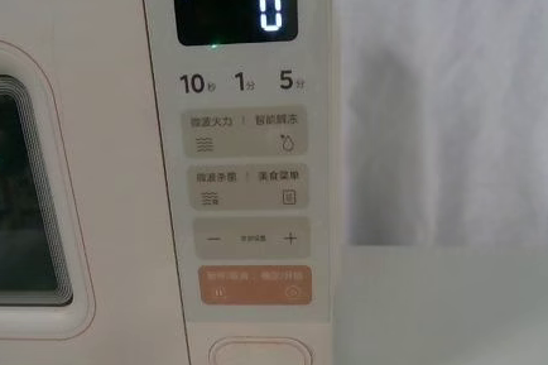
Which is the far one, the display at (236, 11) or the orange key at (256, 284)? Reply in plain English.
Comparing the display at (236, 11) with the orange key at (256, 284), the object at greater depth is the orange key.
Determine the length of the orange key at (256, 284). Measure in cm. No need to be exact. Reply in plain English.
At full length, the orange key at (256, 284) measures close to 6 centimeters.
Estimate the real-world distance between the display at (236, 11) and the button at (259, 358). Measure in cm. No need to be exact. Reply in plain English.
From the display at (236, 11) to the button at (259, 358) it is 18 centimeters.
